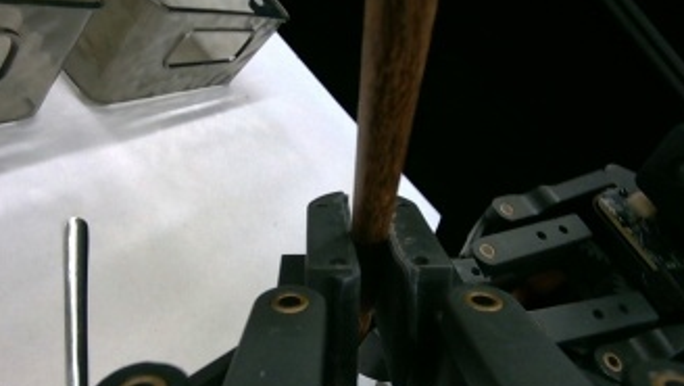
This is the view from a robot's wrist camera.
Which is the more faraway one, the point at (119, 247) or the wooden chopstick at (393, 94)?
The point at (119, 247)
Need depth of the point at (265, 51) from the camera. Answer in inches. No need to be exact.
About 19 in
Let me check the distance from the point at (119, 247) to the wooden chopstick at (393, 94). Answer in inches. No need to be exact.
About 8 in
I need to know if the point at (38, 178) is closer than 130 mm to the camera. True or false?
False
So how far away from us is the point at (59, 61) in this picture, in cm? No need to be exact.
About 20 cm
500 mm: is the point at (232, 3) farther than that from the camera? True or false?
False
